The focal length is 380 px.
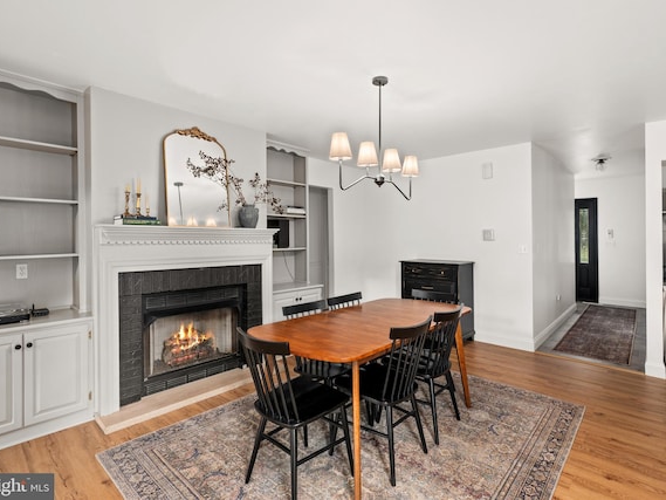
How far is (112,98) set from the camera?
9.93ft

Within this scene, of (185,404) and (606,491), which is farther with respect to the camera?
(185,404)

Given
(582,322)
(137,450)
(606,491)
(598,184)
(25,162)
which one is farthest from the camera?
(598,184)

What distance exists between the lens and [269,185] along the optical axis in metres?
4.76

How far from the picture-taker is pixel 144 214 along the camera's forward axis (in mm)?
3196

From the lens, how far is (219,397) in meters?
3.31

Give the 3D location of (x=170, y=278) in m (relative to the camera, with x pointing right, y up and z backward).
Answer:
(-1.38, -0.24, -3.26)

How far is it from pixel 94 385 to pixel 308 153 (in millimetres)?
3416

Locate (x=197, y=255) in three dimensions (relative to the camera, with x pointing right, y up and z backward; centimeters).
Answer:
(-121, -5, -341)

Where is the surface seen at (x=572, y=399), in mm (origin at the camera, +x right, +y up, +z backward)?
(2030, -1266, -3093)

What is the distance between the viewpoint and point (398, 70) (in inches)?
101

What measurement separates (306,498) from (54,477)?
4.91ft

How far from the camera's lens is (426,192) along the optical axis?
541 centimetres

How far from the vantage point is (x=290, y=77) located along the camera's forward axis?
8.93 feet

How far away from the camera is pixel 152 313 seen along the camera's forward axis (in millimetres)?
3223

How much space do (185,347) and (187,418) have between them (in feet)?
2.57

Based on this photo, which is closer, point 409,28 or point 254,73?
point 409,28

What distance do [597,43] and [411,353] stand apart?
7.05ft

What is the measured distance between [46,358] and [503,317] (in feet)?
15.2

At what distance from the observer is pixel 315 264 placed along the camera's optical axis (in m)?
5.62

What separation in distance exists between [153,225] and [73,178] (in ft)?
2.61

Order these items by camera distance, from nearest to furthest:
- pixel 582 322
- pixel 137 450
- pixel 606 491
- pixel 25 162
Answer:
pixel 606 491
pixel 137 450
pixel 25 162
pixel 582 322
